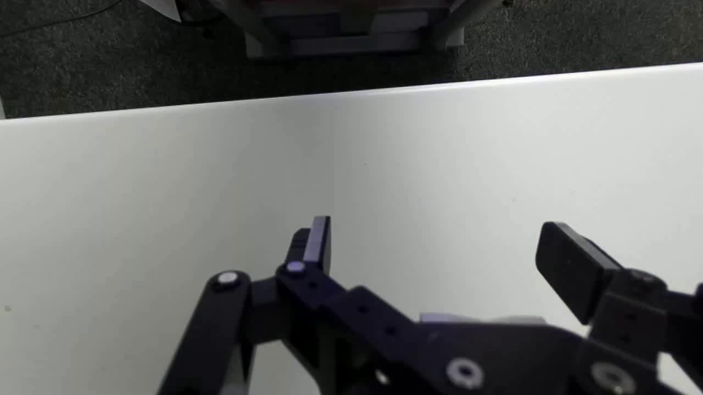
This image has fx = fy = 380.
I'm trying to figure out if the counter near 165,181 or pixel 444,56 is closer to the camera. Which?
the counter near 165,181
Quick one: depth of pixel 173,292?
288 millimetres
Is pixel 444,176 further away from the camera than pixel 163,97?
no
